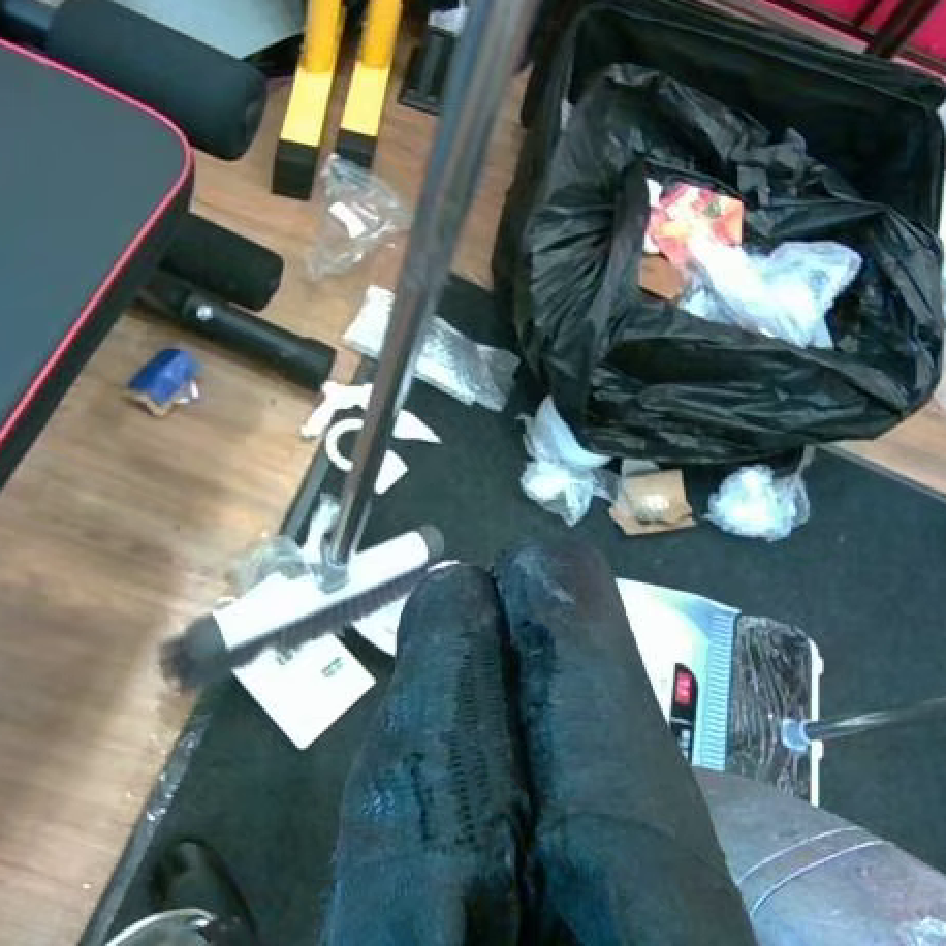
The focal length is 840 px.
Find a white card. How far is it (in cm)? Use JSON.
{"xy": [304, 686], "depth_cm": 77.2}
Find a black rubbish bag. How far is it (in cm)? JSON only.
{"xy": [657, 383], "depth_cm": 89.6}
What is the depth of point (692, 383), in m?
0.90
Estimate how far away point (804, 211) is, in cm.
94.5
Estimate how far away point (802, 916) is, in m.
0.30
